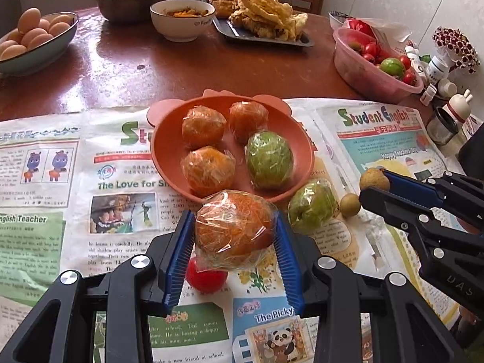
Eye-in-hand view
Q1. the green fruit at (268, 153) how wide
A1. That'd be about 4.2 centimeters.

Q2. Which lies at the greater depth: the green fruit at (268, 153) or the red tomato at (207, 282)?
A2. Probably the green fruit.

Q3. Next, the distance between the newspaper at (31, 199) and the red tomato at (207, 282).
A3. My estimate is 18.3 centimeters.

